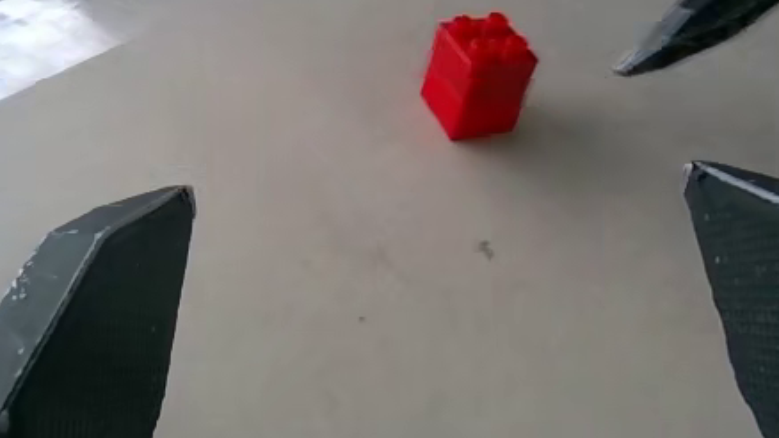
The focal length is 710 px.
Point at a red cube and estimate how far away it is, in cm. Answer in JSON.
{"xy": [482, 77], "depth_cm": 26.2}
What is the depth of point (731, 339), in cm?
9.1
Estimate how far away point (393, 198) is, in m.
0.25
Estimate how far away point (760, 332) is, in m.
0.08
